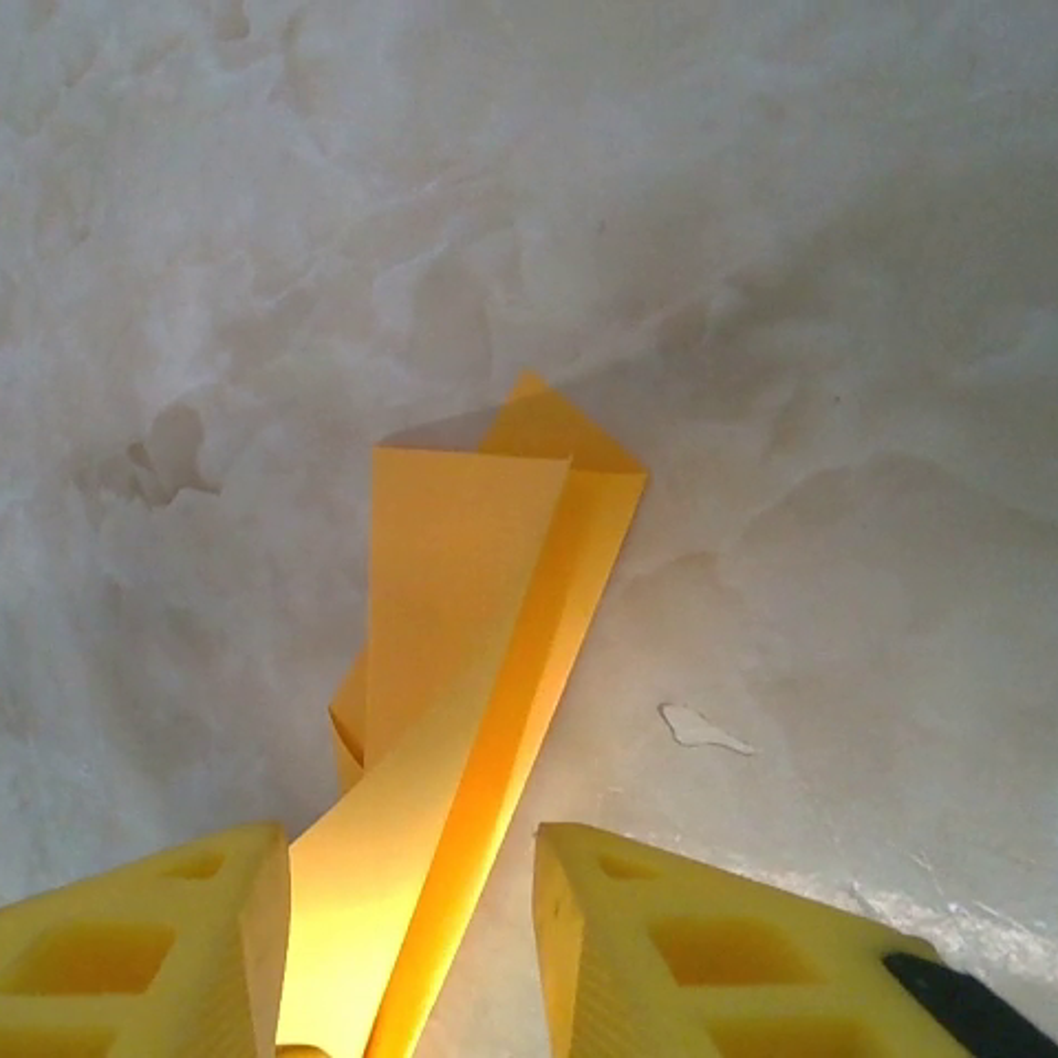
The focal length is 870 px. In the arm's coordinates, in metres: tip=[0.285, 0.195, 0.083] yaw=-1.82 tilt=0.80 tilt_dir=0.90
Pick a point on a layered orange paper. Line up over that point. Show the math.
Layered orange paper: at (492, 549)
Spot straight below the gripper: (710, 698)
Gap right in the image ≈ -0.044 m
Gap up in the image ≈ 0.021 m
Image right, in the arm's axes = (cos(yaw), sin(yaw)) = (cos(-1.82), sin(-1.82)) = (-0.247, -0.969)
Image up, in the arm's axes = (-sin(yaw), cos(yaw)) = (0.969, -0.247)
Move = gap right × image right + gap up × image up = -0.044 × (-0.247, -0.969) + 0.021 × (0.969, -0.247) = (0.031, 0.037) m
New position = tip + move = (0.285, 0.195) + (0.031, 0.037) = (0.316, 0.232) m
Length of the move = √(0.031² + 0.037²) = 0.048 m
Already lined up (within 0.02 m)? 0.048 ≥ 0.02, so no
